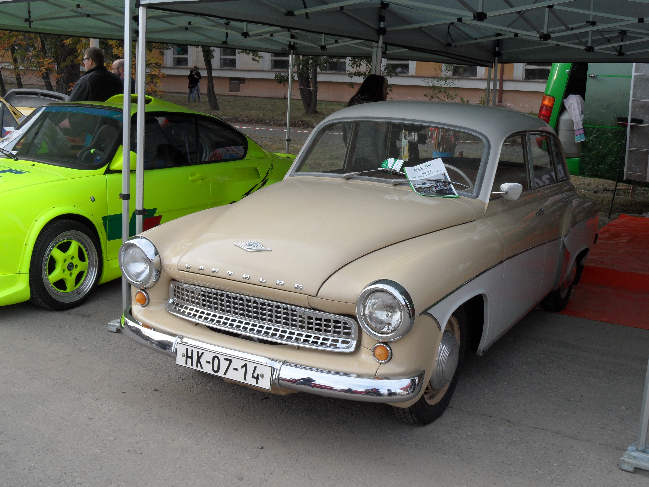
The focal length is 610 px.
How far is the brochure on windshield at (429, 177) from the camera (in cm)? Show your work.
Edge pixels: (437, 158), (456, 197)
Real size ≈ 27.7 cm
Apparent size = √((456 − 437)² + (197 − 158)²) = 43 px
Depth = focal length × real size / apparent size = 610 × 27.7 / 43 = 393.0 cm
